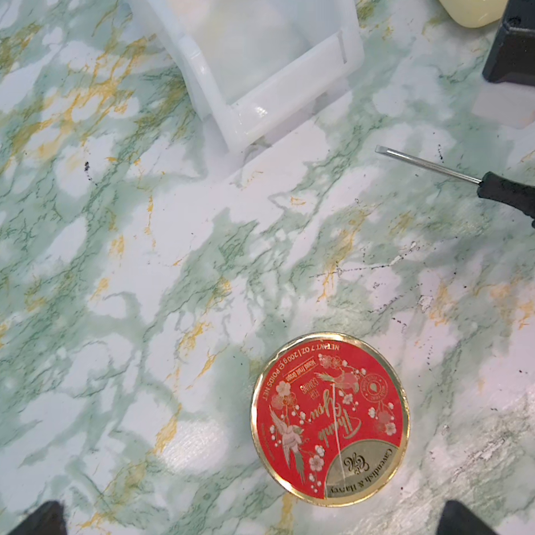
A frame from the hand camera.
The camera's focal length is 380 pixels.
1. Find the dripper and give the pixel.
Not found.
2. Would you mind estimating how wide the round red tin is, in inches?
3.8
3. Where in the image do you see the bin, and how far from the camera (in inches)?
288,91, 11.0 in
